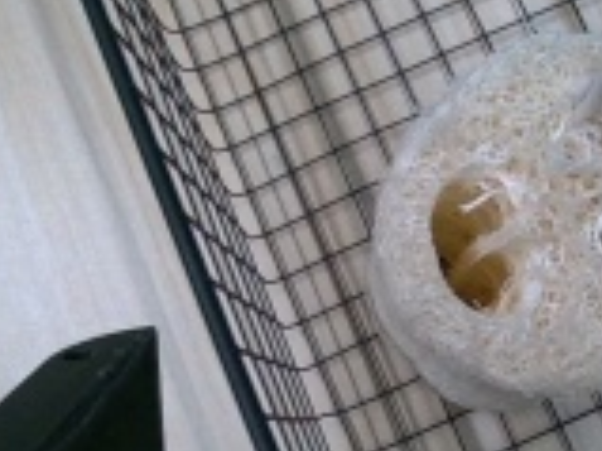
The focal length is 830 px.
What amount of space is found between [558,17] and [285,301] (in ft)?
0.361

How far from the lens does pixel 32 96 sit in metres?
0.251

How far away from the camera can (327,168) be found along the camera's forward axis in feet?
0.762

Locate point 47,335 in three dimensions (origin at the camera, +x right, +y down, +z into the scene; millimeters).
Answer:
(-70, 31, 234)

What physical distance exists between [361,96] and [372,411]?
87mm

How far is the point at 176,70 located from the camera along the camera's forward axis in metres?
0.242

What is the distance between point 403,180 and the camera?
5.56 inches

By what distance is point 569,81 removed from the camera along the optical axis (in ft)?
0.449

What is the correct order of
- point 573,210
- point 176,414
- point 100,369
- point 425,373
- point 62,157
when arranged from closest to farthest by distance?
point 100,369 < point 573,210 < point 425,373 < point 176,414 < point 62,157

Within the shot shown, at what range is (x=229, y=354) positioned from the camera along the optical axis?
142mm

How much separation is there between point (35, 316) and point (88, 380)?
160 mm

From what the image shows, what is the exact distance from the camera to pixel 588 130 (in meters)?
0.137

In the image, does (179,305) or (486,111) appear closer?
(486,111)

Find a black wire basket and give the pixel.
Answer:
[210, 297]

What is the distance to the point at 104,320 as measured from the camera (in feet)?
0.763

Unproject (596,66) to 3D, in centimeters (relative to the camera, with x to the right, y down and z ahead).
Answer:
(4.9, -2.6, 13.6)

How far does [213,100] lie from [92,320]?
0.070 meters

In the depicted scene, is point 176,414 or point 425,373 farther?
point 176,414
